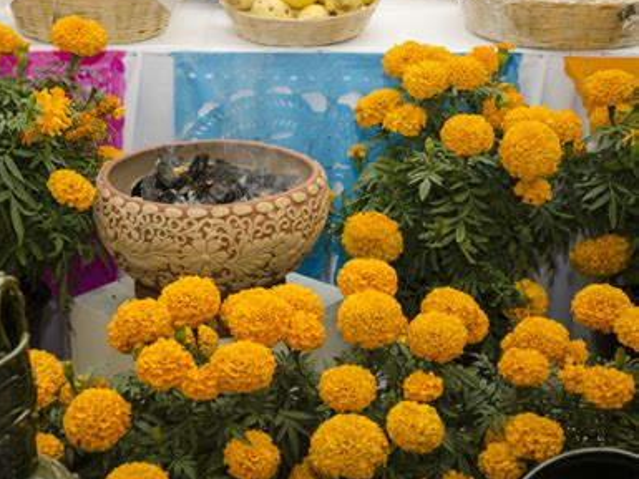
Between the carved ceramic bowl at (211,227) and the wicker basket at (90,7), the nearer to the camera turns out to be the carved ceramic bowl.
The longest visible dimension of the blue patterned cloth at (282,110) is 1.7 feet.
In real life, the carved ceramic bowl at (211,227) is about 1.0 feet long.
The image puts the blue patterned cloth at (282,110) at a depth of 7.8 feet.
Straight-line distance, the wicker basket at (90,7) to the carved ceramic bowl at (211,227): 1.7 feet.
